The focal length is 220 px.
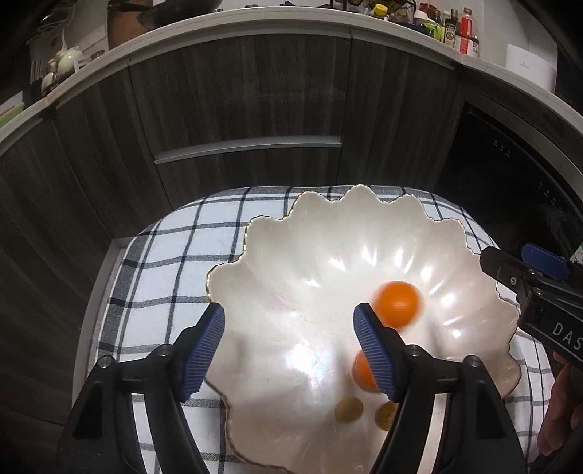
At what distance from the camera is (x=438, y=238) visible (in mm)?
210

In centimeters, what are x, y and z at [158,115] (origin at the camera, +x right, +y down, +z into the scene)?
(-36.4, -37.3, 46.8)

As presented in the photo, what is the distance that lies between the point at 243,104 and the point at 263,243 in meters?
0.487

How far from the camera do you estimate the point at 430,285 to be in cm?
21.1

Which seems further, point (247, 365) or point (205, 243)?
point (205, 243)

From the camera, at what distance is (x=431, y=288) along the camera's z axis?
8.24 inches

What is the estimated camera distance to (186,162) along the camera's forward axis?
0.601 m

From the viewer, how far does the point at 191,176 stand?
2.107 ft

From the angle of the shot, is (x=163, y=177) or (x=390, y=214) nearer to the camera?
(x=390, y=214)

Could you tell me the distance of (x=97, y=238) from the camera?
2.261 ft

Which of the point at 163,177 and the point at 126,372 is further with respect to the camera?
the point at 163,177

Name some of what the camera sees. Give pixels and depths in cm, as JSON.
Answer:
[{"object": "checked cloth", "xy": [164, 263], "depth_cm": 24.3}, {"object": "blurred orange fruit", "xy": [397, 305], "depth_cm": 13.5}]

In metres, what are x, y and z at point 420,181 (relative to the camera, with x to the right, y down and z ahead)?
(0.507, -0.260, 0.726)

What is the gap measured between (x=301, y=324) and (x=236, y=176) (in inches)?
22.91

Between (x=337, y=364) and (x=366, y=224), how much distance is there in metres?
0.148

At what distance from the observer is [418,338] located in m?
0.182

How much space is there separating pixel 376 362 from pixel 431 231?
19.5cm

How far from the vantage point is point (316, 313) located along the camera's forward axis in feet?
0.675
